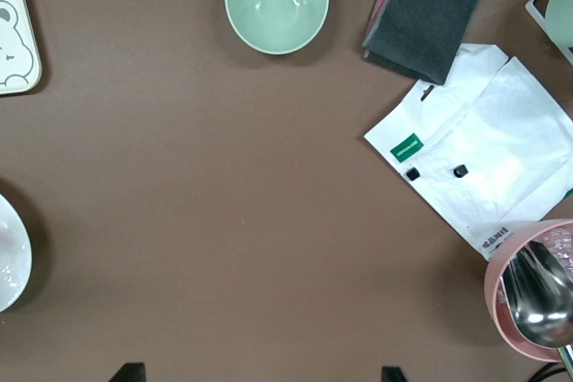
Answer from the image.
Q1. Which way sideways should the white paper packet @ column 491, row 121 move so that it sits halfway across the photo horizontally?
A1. left

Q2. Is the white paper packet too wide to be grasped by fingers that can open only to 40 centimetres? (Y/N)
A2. N

